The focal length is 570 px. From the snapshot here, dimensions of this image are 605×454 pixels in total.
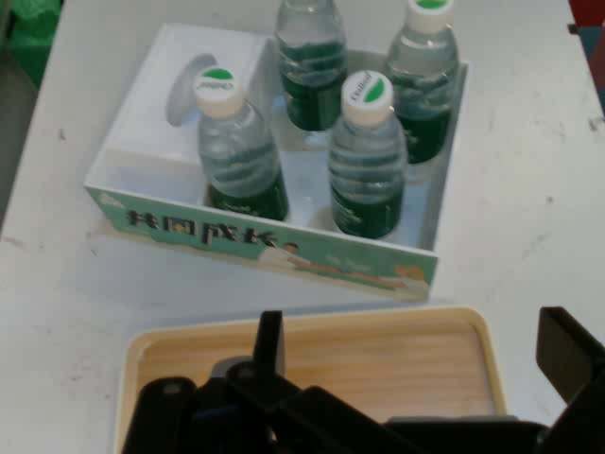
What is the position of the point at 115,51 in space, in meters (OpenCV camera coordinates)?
(-0.216, -0.202, 0.667)

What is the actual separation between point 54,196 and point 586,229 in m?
0.504

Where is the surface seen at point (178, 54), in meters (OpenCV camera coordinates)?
(-0.119, -0.165, 0.549)

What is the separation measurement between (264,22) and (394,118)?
13.49 inches

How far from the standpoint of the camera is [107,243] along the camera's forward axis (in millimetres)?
547

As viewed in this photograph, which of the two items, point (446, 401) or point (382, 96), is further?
point (446, 401)

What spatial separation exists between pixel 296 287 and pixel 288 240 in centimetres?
5.6

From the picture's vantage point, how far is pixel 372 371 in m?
0.464

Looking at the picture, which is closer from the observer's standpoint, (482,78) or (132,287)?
(132,287)

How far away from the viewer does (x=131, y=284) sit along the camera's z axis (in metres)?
0.524

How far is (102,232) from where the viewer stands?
55.3 centimetres

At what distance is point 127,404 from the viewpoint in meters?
0.468

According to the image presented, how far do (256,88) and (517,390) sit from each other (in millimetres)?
347

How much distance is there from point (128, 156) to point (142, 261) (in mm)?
99

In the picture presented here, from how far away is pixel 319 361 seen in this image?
472mm

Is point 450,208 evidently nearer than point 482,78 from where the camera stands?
Yes

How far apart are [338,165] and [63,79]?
40.1 centimetres

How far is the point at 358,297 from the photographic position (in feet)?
1.636

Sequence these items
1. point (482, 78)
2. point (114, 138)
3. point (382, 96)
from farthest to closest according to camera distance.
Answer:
1. point (482, 78)
2. point (114, 138)
3. point (382, 96)

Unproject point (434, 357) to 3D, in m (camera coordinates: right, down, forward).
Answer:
(0.106, 0.107, 0.465)

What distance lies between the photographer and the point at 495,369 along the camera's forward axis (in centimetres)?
45.1

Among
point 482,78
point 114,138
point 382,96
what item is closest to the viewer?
point 382,96

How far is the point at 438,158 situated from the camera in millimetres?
528
